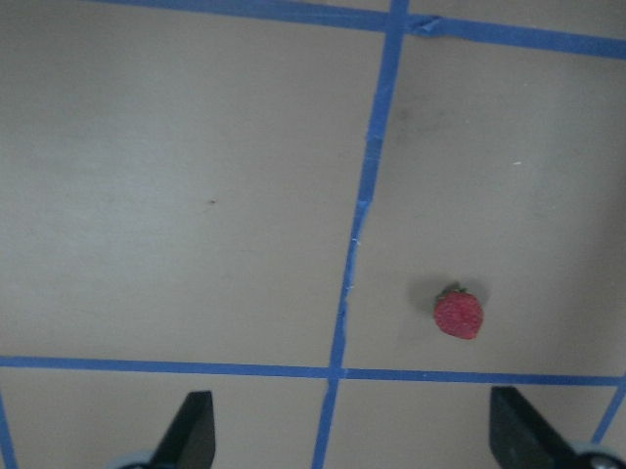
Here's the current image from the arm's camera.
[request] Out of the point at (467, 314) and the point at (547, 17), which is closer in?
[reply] point at (547, 17)
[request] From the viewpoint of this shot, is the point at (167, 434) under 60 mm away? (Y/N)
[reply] N
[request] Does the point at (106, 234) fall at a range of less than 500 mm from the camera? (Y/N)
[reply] Y
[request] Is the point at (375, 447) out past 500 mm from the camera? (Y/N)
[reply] N
